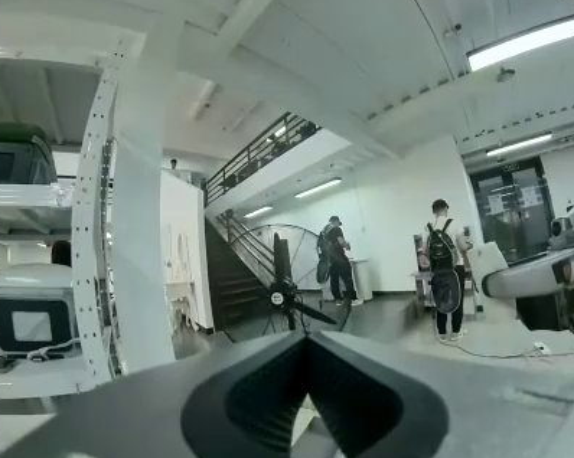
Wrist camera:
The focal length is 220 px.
### Which has the lower depth value, the point at [408, 185] or the point at [310, 316]?
the point at [310, 316]

### Straight-line distance, the point at [405, 235] to the point at [310, 316]? In metres, please.
2.78 meters

### What's the range from the camera to the point at [343, 190]? In metres, please.
3.97 meters

### Tell me how far into the scene the point at [185, 210] sits, measured from the camera. In metres, please.
3.16 meters

### Verify: the point at [241, 110] has smaller depth from the camera than the point at [358, 275]. Reply YES or NO.
NO

### Kindly provide the distance between the point at [241, 110] and the point at [185, 210]. In metres, please.
4.01 meters

### How far is the point at [343, 190] located from the point at [408, 185]? In metres, please.
1.20 meters

### From this vantage point, how far off is the point at [405, 235]? In metres, please.
3.21 meters

